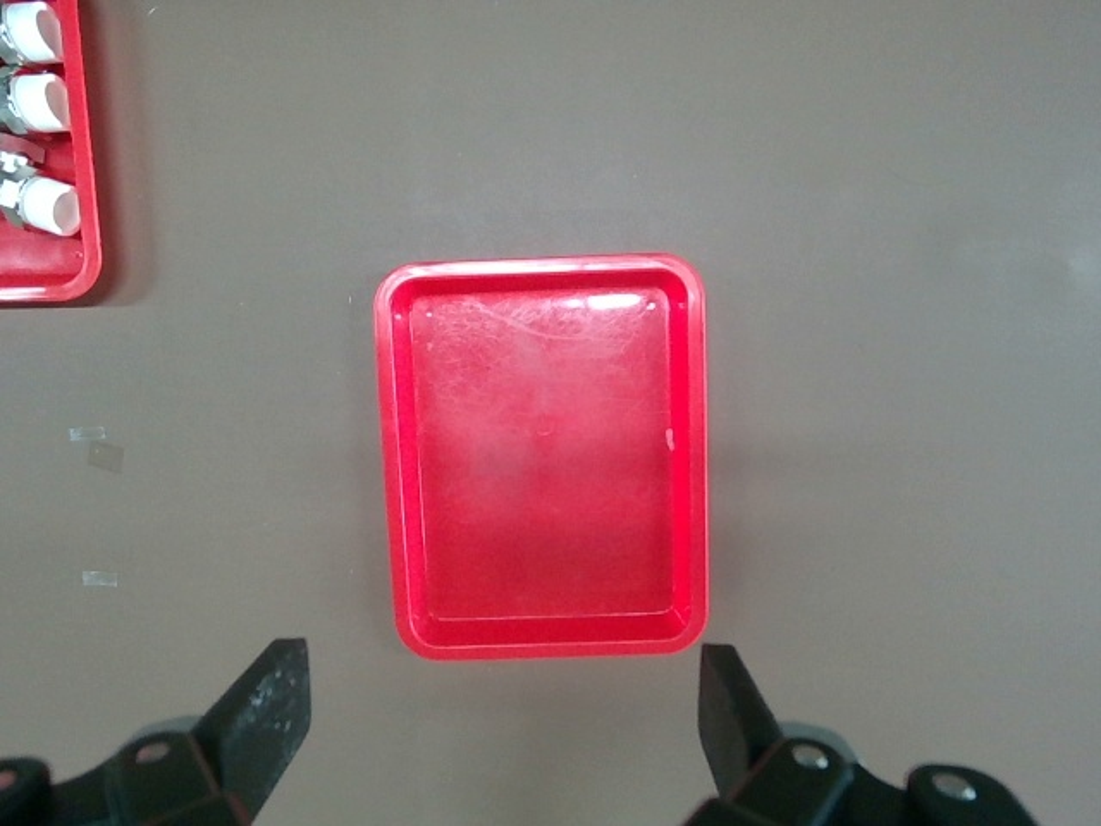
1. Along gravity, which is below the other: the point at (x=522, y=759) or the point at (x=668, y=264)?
The point at (x=522, y=759).
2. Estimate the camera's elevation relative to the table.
About 0.569 meters.
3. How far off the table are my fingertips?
About 0.413 meters.
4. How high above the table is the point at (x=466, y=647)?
About 0.028 meters.
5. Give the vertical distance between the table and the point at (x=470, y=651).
About 0.029 meters.
